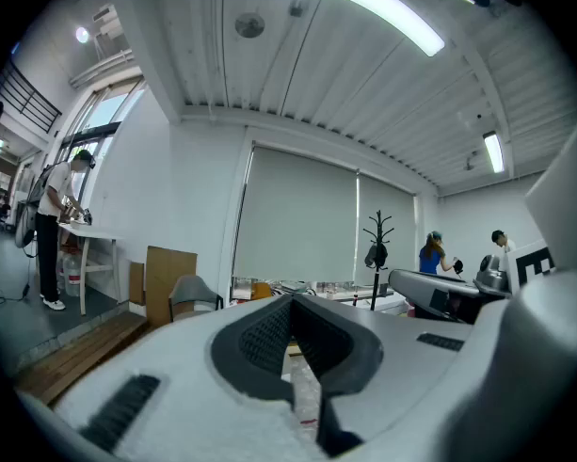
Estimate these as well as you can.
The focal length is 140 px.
Measured from the camera, the surface at (x=292, y=129) is 1.59 m away.
Measured from the camera, the surface at (x=226, y=235) is 1.42 m away.
Measured from the camera, the surface at (x=166, y=236) is 1.26 m away.
Measured from the camera, the surface at (x=360, y=223) is 2.02 m away.
Measured from the camera, the surface at (x=228, y=276) is 1.43 m away.
